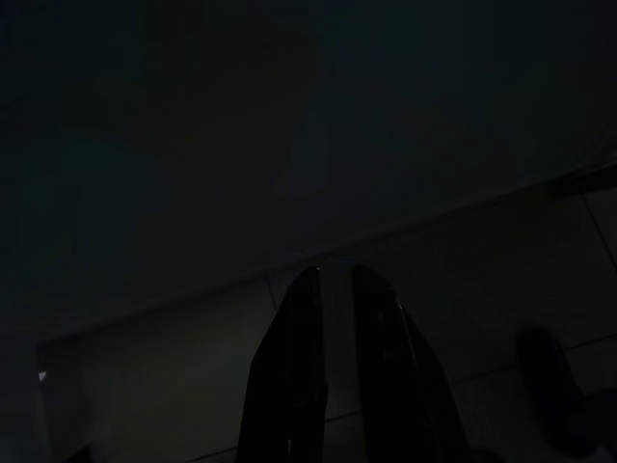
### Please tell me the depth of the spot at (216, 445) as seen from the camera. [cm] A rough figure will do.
around 66 centimeters

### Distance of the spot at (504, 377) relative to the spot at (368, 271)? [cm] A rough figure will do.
around 64 centimeters

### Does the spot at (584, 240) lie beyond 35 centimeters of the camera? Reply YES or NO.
YES

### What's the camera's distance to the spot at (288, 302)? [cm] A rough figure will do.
around 9 centimeters

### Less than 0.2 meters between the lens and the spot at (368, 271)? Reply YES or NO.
YES

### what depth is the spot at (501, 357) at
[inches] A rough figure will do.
around 24 inches

